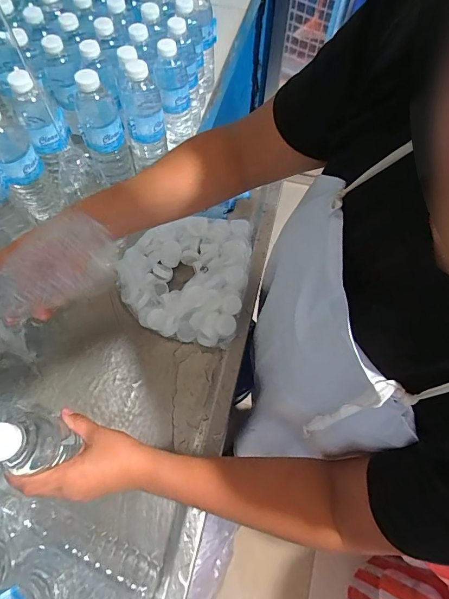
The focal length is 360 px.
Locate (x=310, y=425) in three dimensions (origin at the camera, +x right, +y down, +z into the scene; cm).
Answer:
(8.4, 12.3, 35.6)

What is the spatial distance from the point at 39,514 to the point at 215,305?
35.2 cm

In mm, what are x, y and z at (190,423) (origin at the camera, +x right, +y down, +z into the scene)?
(-48, 174, 511)

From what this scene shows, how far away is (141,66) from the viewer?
505 millimetres

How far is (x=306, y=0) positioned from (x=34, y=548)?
7.770 feet

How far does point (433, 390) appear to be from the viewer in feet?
0.751

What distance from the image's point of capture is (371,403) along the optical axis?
9.84 inches

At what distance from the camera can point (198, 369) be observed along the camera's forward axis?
0.546 meters

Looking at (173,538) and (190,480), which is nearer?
(190,480)

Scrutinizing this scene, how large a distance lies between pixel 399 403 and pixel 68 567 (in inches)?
16.91

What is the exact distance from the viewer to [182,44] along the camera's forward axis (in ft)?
2.164

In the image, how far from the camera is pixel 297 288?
33.8cm

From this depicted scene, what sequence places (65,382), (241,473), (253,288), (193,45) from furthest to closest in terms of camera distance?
(193,45) → (253,288) → (65,382) → (241,473)

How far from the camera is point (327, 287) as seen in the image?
0.284 meters

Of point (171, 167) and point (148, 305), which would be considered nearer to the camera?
point (171, 167)

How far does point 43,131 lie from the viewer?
53.9 centimetres

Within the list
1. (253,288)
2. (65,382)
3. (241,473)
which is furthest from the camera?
(253,288)

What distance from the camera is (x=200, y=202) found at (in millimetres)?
449

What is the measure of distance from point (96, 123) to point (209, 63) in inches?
15.50

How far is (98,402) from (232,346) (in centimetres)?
20.9

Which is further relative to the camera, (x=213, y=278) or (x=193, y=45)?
(x=193, y=45)

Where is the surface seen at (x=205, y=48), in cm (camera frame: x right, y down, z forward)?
(-3.7, -50.3, 73.0)

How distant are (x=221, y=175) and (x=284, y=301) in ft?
0.561
